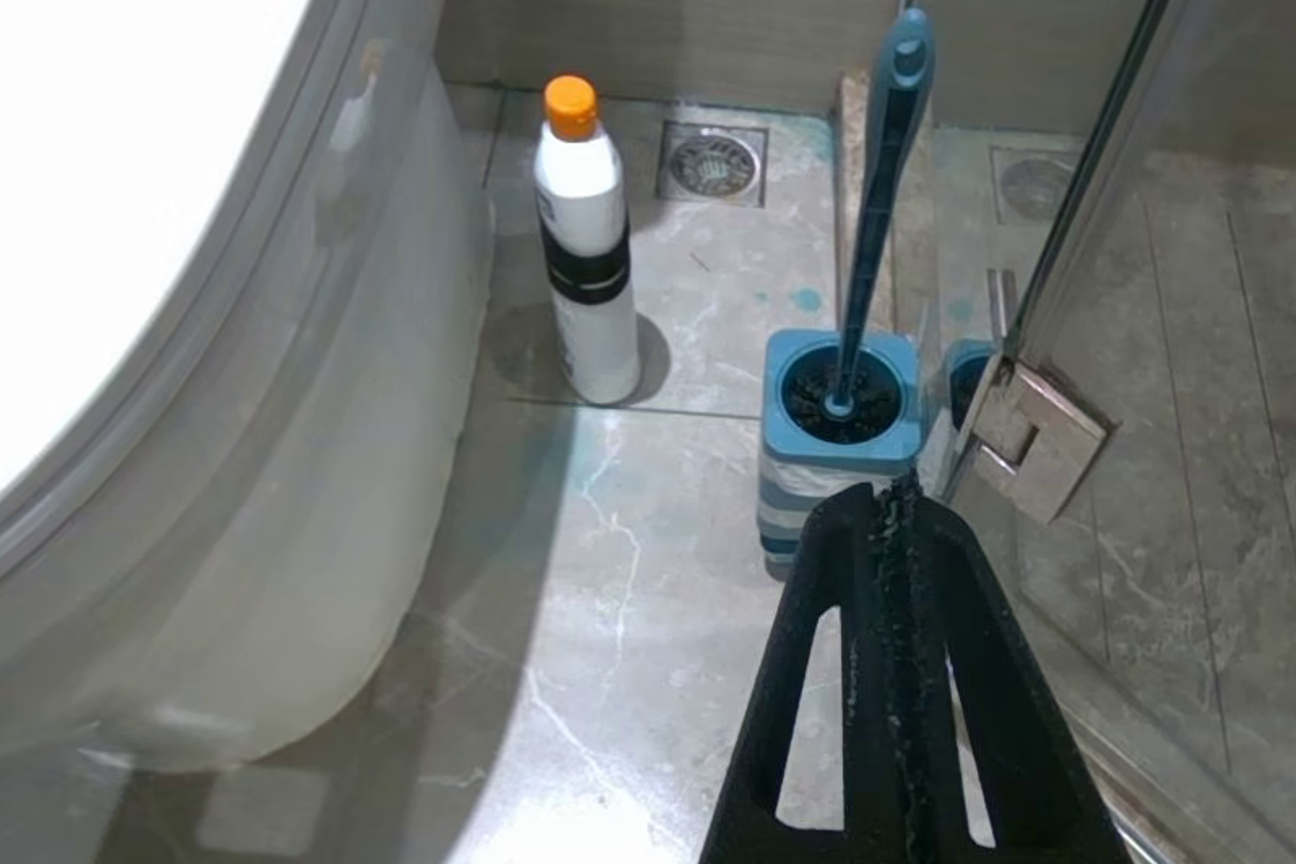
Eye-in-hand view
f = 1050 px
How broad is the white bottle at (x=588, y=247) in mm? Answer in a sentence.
It's about 53 millimeters across.
